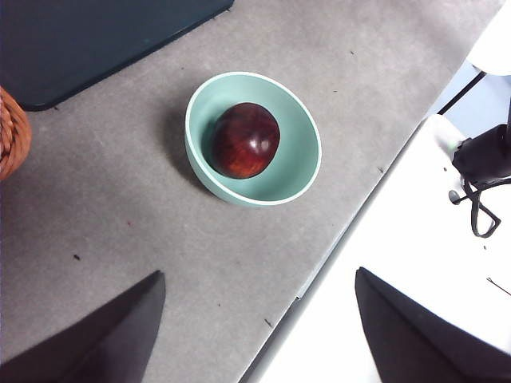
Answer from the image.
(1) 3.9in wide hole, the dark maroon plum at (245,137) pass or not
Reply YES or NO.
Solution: YES
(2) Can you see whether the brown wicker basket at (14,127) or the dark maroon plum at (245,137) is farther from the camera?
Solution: The dark maroon plum
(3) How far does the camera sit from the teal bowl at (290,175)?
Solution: Approx. 32.7cm
